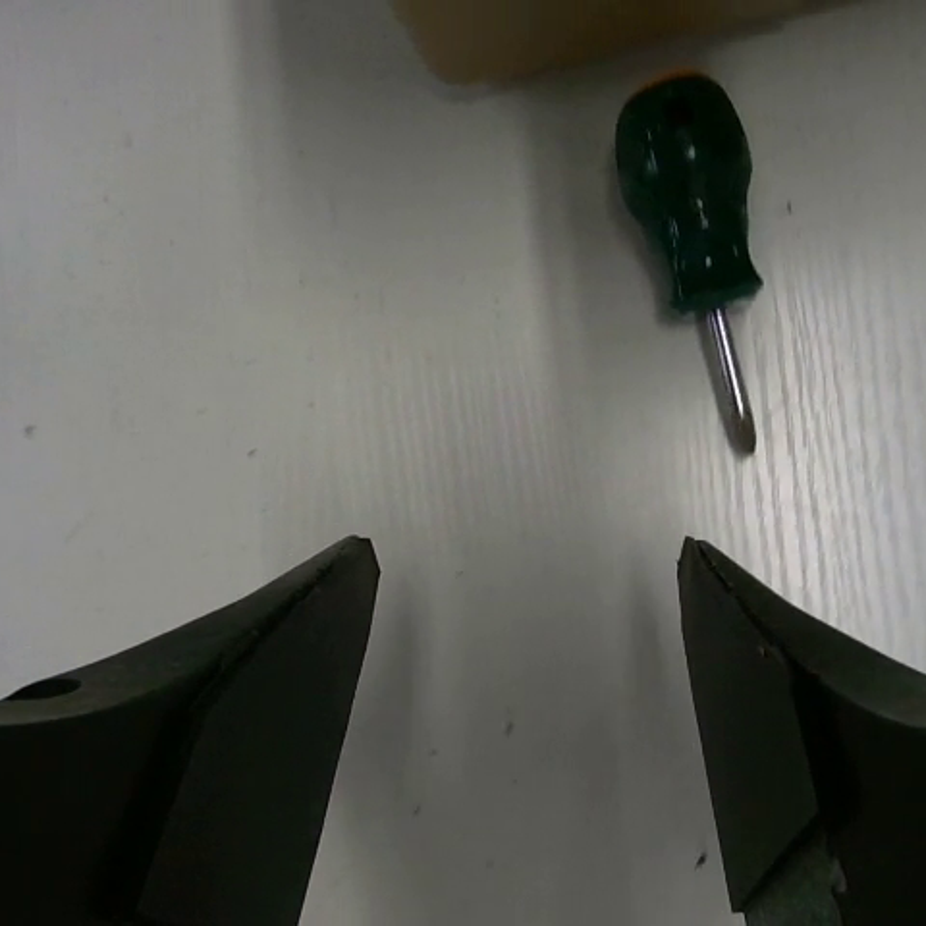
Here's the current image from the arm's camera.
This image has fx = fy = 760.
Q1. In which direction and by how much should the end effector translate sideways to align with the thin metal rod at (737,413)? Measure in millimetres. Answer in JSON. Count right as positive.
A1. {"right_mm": 55}

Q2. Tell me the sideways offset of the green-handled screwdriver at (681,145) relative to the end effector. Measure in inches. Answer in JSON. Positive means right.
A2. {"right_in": 1.5}

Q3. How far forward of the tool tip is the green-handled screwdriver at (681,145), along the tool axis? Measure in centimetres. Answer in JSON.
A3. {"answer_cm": 10.1}

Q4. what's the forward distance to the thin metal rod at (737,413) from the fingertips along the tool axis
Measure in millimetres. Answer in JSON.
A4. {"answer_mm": 61}

